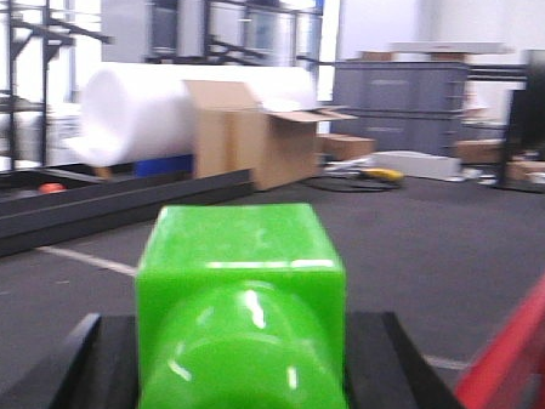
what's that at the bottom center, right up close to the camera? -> it's a shiny bright green block with a rounded front.
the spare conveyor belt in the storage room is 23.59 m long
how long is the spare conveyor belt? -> 23.59 m
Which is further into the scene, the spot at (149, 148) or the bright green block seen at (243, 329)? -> The spot at (149, 148) is the more distant one.
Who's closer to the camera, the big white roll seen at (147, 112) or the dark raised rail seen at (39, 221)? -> That's the dark raised rail.
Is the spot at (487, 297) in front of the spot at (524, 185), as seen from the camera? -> yep
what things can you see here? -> a green block, a white roll, cardboard boxes, a dark rail, a grey bin, some cables and something red
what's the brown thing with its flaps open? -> a cardboard box
